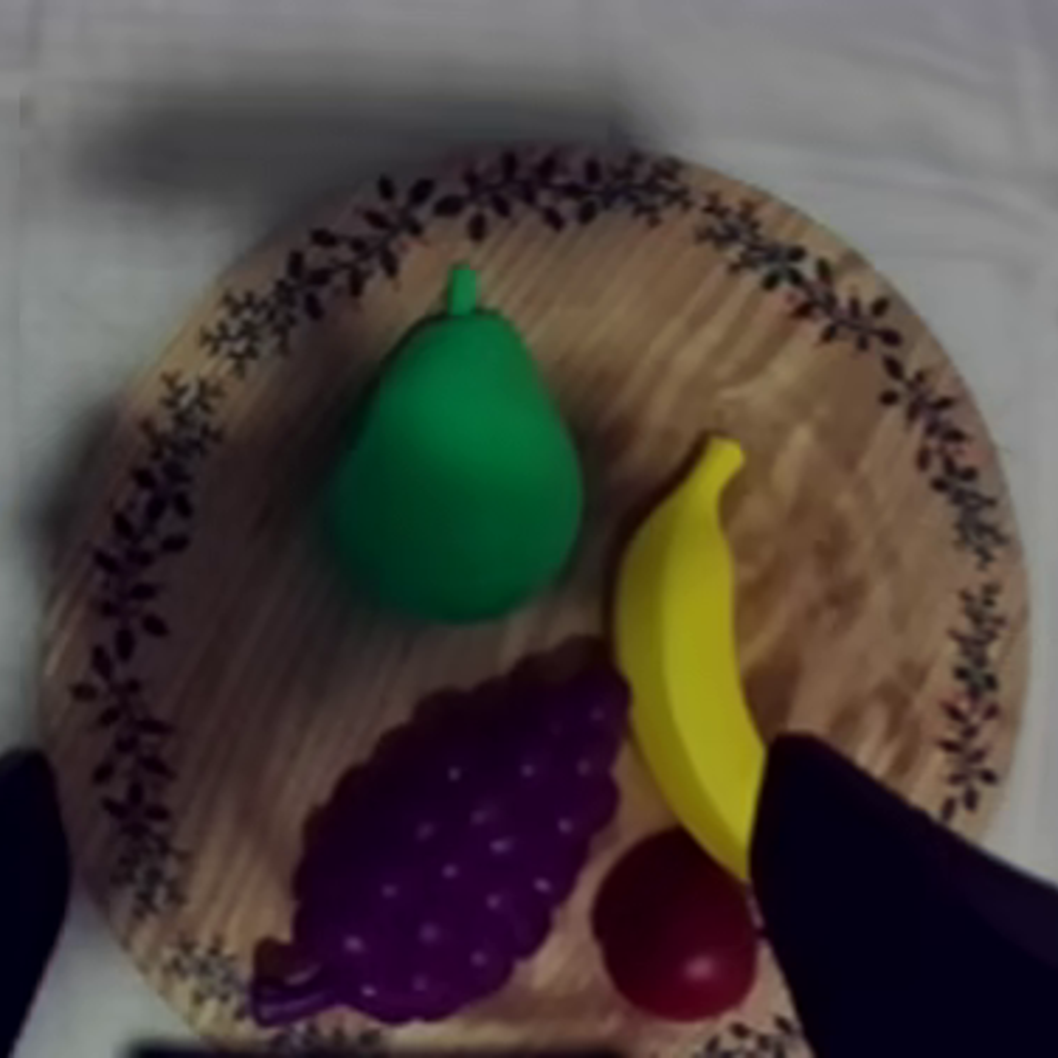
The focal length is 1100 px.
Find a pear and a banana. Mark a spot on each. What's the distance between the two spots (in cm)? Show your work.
Pear: pixel (454, 479), depth ≈ 24.6 cm
Banana: pixel (690, 662), depth ≈ 28.3 cm
Difference in the image plane ≈ 7.7 cm
Depth difference = 28.3 − 24.6 = 3.7 cm
Straight-line distance = √(difference in the image plane² + depth difference²) = √(7.7² + 3.7²) = 8.5 cm
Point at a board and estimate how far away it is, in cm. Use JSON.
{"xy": [834, 423], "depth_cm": 31.6}
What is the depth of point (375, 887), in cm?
25.6
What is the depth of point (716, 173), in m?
0.302
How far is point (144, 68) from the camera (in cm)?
27.5
